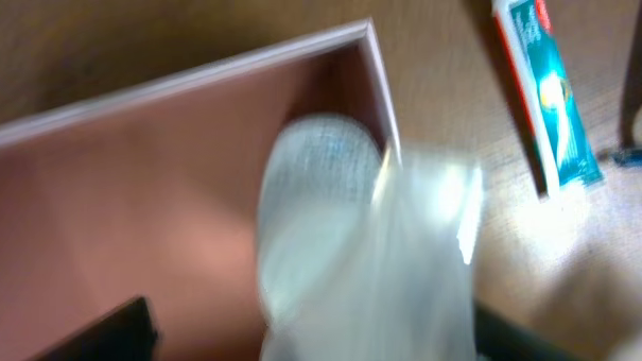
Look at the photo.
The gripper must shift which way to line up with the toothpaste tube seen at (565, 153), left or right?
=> Right.
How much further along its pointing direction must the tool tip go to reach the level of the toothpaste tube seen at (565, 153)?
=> 12.1 centimeters.
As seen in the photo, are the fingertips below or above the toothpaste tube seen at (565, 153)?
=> Below.
